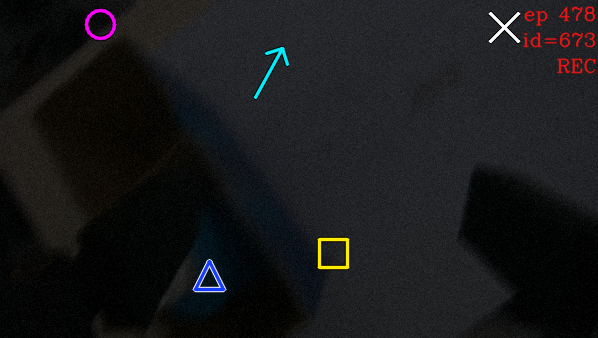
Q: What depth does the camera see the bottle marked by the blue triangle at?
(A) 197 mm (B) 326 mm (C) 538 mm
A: (A)
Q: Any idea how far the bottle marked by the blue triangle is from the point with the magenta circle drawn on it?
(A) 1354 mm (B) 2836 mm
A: (A)
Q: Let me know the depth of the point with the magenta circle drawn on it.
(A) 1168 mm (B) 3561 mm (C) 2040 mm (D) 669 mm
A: (A)
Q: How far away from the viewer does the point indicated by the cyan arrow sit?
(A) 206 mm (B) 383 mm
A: (B)
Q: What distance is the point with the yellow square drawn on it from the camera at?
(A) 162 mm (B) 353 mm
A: (B)
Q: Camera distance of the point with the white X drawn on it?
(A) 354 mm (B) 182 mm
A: (A)
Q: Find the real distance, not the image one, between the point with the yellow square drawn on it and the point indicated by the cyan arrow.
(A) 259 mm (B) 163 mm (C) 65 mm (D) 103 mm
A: (A)
